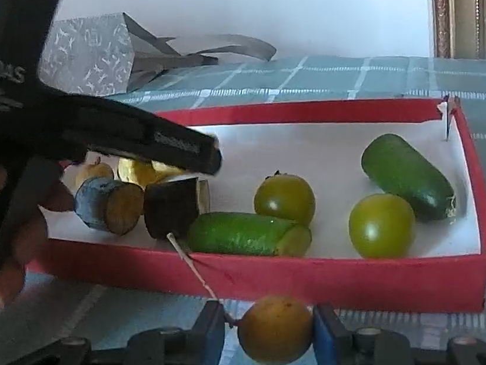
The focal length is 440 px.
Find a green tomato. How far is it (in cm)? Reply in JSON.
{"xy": [383, 218], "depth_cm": 21.0}
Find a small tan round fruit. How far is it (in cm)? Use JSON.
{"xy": [275, 332], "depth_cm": 12.5}
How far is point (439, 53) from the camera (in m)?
0.627
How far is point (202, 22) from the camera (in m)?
0.818
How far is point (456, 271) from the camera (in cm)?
17.2
